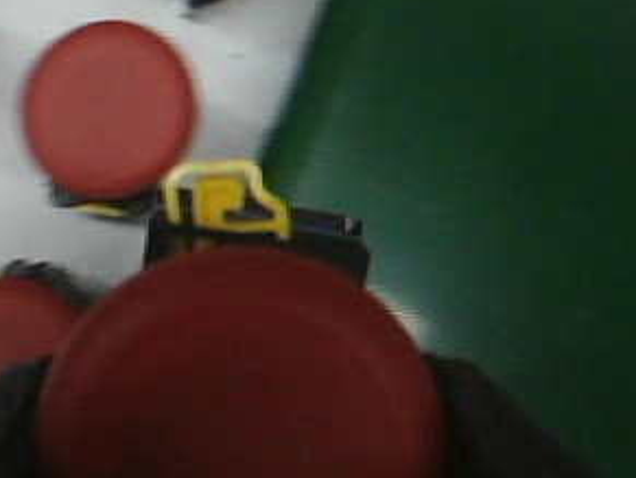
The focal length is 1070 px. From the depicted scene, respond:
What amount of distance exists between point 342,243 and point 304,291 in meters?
0.060

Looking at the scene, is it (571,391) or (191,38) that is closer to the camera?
(571,391)

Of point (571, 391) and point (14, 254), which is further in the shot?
point (14, 254)

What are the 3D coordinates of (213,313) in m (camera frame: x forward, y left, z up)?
(0.104, 0.010, -0.007)

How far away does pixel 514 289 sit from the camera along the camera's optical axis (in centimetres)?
24.3

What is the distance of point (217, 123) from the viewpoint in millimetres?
300

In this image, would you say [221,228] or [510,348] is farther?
[510,348]

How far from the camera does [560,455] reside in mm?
101

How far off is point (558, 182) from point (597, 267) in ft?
0.068

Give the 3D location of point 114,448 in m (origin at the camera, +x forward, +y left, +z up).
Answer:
(0.103, 0.020, -0.020)

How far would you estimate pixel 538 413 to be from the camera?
0.243 m

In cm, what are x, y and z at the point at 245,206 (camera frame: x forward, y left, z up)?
(16.6, 1.1, 0.5)

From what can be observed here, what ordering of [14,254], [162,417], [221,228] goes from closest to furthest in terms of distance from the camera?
[162,417] → [221,228] → [14,254]

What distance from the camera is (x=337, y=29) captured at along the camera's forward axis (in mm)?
239

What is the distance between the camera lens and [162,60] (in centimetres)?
22.4

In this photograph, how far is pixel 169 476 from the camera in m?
0.103

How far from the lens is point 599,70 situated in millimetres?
247

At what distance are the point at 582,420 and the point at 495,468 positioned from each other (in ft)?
0.504

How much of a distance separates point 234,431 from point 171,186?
0.069 m

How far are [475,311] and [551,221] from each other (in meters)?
0.027

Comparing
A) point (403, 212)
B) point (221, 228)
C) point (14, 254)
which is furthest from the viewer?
point (14, 254)

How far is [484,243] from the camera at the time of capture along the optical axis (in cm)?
24.2

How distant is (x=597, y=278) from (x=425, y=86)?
57 mm
